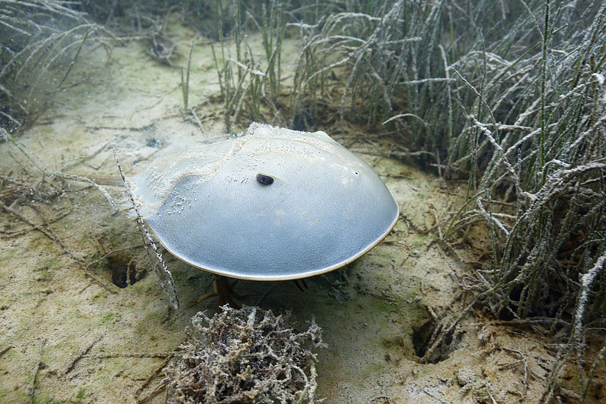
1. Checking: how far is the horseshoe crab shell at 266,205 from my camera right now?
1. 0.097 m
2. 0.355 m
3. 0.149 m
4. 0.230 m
2.
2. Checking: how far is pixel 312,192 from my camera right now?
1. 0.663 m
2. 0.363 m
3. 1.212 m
2.
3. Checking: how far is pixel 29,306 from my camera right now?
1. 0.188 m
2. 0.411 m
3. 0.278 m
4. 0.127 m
2.
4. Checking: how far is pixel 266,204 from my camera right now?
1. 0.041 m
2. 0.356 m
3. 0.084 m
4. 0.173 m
2.
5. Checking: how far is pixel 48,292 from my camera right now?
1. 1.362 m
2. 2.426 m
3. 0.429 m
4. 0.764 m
3.
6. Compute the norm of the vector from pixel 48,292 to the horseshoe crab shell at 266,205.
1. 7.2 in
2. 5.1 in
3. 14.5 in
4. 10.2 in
4.
